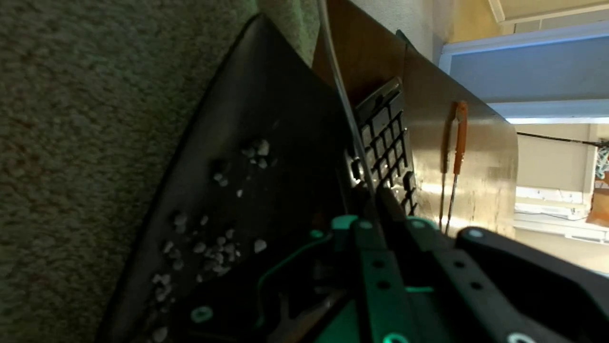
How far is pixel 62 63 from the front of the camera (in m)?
0.122

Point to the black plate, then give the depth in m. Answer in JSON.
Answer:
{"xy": [290, 114], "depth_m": 0.195}

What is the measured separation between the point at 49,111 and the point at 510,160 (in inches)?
35.82

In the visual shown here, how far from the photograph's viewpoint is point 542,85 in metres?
2.075

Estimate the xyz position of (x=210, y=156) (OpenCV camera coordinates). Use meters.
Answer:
(-0.044, -0.007, 0.160)

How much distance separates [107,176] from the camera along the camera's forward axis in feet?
0.447

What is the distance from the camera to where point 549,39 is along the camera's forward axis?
2.078 metres

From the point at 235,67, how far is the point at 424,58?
296 millimetres

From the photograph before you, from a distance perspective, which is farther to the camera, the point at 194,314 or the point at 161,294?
the point at 161,294

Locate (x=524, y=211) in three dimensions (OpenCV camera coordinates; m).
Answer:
(2.130, 0.374, 3.424)

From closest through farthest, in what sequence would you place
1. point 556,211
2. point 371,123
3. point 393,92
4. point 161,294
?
point 161,294
point 371,123
point 393,92
point 556,211

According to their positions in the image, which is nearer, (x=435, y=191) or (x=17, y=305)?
(x=17, y=305)

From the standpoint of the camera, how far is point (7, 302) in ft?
0.378

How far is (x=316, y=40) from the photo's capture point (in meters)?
0.235

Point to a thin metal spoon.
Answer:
(349, 112)

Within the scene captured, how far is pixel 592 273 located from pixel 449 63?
275.3 centimetres

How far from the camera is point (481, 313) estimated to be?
76 mm

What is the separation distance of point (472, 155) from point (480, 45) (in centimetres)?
220.6

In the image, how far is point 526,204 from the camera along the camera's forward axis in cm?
330.3
